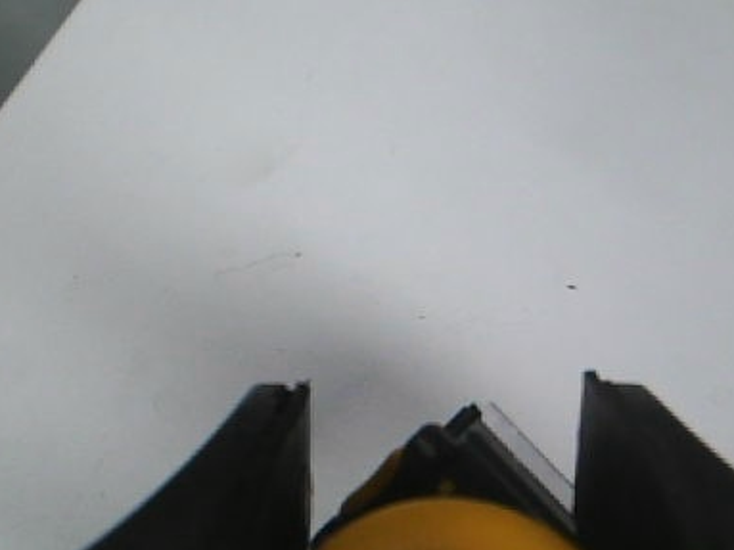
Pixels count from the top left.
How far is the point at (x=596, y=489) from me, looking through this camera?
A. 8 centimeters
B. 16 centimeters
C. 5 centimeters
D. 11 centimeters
D
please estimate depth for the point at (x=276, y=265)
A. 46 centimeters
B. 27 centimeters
B
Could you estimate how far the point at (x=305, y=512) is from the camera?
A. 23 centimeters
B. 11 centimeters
B
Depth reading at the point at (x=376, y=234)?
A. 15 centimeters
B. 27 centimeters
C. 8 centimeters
B
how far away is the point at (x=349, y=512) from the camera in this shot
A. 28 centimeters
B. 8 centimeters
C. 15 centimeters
C
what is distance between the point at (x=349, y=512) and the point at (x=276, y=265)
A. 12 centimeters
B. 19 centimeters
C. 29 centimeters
A
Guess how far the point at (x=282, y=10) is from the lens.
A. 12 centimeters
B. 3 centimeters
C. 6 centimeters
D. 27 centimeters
D
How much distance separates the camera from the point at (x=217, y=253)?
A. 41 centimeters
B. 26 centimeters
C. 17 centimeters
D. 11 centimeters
B
